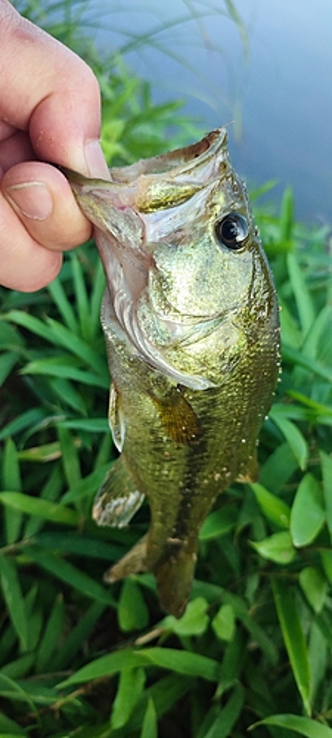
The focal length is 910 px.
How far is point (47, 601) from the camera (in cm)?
66.8
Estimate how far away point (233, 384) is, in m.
0.506
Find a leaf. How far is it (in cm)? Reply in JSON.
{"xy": [146, 660], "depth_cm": 59.8}
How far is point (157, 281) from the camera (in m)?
0.477
